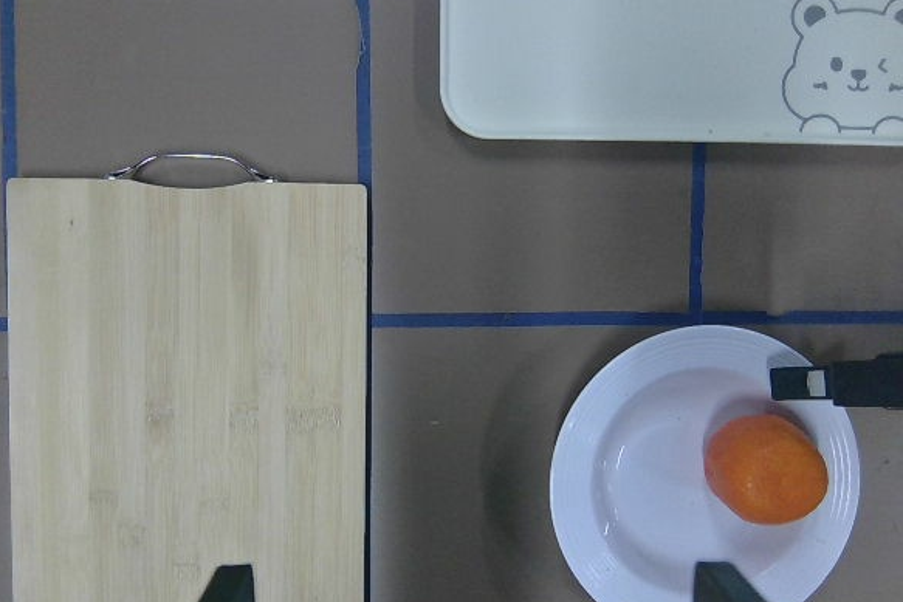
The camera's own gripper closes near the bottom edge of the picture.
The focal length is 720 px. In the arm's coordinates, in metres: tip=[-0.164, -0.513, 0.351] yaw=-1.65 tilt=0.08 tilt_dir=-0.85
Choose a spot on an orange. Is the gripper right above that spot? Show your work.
Orange: pixel (764, 468)
Going straight down, the gripper lands at: (402, 380)
Offset right in the picture: about 0.231 m
Offset up in the picture: about -0.053 m
Picture right, in the arm's axes = (cos(yaw), sin(yaw)) = (cos(-1.65), sin(-1.65)) = (-0.079, -0.997)
Picture up, in the arm's axes = (-sin(yaw), cos(yaw)) = (0.997, -0.079)
Move = offset right * picture right + offset up * picture up = 0.231 * (-0.079, -0.997) + (-0.053) * (0.997, -0.079) = (-0.071, -0.226) m
New position = tip + move = (-0.164, -0.513) + (-0.071, -0.226) = (-0.235, -0.739) m
Length of the move = sqrt((-0.071)^2 + (-0.226)^2) = 0.237 m
Lined up (within 0.02 m)? 0.237 >= 0.02, so no
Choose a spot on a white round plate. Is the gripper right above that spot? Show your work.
White round plate: pixel (640, 516)
Going straight down, the gripper lands at: (402, 380)
Offset right in the picture: about 0.173 m
Offset up in the picture: about -0.102 m
Picture right, in the arm's axes = (cos(yaw), sin(yaw)) = (cos(-1.65), sin(-1.65)) = (-0.079, -0.997)
Picture up, in the arm's axes = (-sin(yaw), cos(yaw)) = (0.997, -0.079)
Move = offset right * picture right + offset up * picture up = 0.173 * (-0.079, -0.997) + (-0.102) * (0.997, -0.079) = (-0.115, -0.164) m
New position = tip + move = (-0.164, -0.513) + (-0.115, -0.164) = (-0.279, -0.677) m
Length of the move = sqrt((-0.115)^2 + (-0.164)^2) = 0.200 m
Lined up (within 0.02 m)? 0.200 >= 0.02, so no
